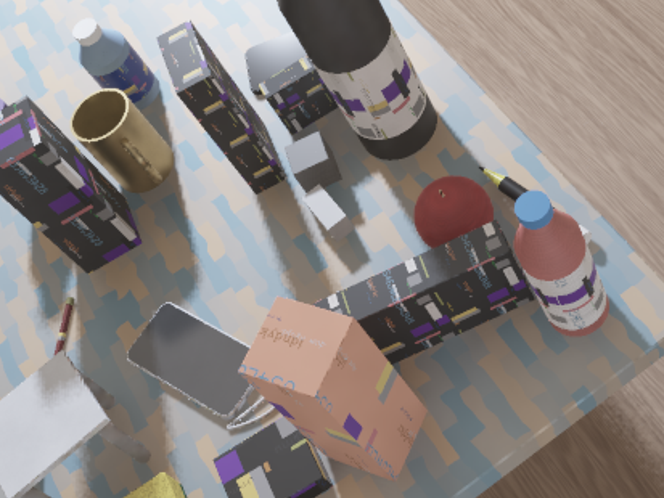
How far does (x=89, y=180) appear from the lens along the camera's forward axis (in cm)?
130.5

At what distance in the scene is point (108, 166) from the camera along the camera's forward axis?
1.37 m

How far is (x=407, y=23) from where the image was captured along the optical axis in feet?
4.58

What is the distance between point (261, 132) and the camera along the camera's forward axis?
132.9 cm

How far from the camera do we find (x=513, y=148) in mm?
1255

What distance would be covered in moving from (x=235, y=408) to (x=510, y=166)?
369mm

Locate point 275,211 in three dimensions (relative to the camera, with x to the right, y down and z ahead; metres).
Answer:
(-0.061, -0.041, 1.329)

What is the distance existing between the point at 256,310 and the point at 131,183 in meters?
0.24

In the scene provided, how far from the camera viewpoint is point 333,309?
112.0 cm

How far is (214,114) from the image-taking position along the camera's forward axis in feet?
4.06

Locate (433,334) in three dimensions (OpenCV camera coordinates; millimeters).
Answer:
(96, 82, 1158)

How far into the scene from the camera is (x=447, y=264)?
1.10m

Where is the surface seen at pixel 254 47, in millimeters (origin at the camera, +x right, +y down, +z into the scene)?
(-92, -240, 1455)

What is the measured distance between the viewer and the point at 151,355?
1.28 m
